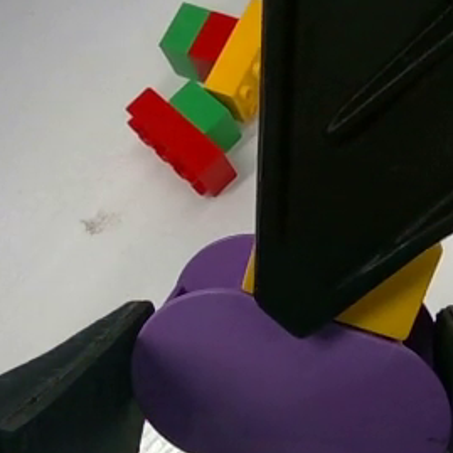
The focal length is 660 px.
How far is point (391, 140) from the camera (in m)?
0.09
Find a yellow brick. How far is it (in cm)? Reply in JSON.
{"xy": [234, 76], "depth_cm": 36.2}
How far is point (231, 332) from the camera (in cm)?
11.8
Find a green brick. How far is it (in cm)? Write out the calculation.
Location: (192, 101)
Endpoints: (180, 90), (237, 140)
Apparent span = √((237 − 180)² + (140 − 90)²) = 76 px
Physical span ≈ 4.1 cm
Distance from the camera = focal length × physical span / apparent span = 660 × 4.1 / 76 = 35.6 cm
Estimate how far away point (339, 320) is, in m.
0.12
